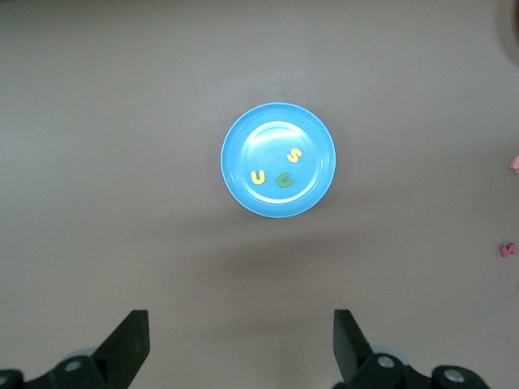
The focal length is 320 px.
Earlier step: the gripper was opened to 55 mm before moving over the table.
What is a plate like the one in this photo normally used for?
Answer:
It is normally used for holding or serving food.
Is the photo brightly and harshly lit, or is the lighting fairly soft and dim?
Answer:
The lighting is fairly soft and dim, with faint shadows on the surface.
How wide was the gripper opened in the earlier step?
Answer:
The gripper was opened to 55 mm.
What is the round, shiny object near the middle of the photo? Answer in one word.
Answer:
Plate
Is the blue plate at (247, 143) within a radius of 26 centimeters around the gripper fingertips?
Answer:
no
